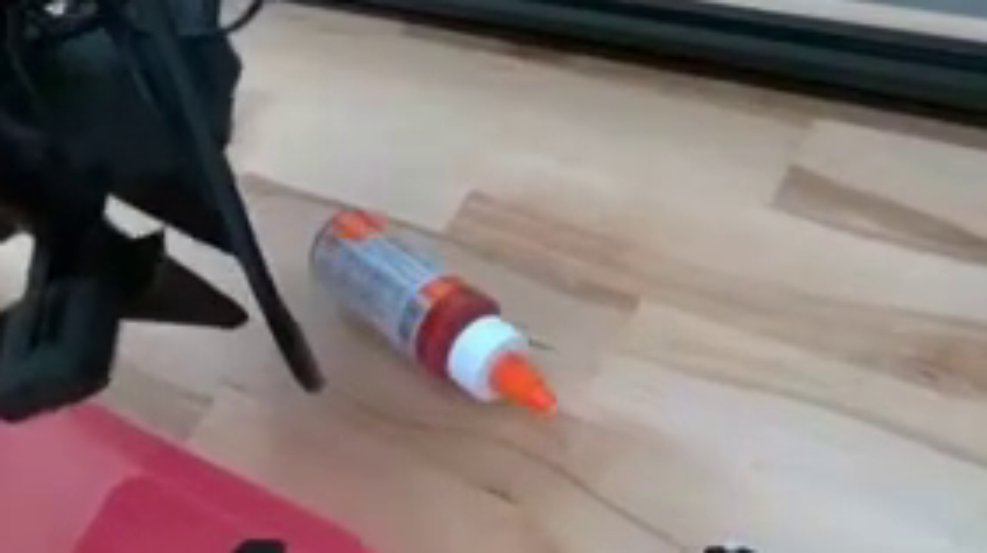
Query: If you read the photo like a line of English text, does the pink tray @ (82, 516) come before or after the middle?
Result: Before
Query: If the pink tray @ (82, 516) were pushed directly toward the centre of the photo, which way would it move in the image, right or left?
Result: Right
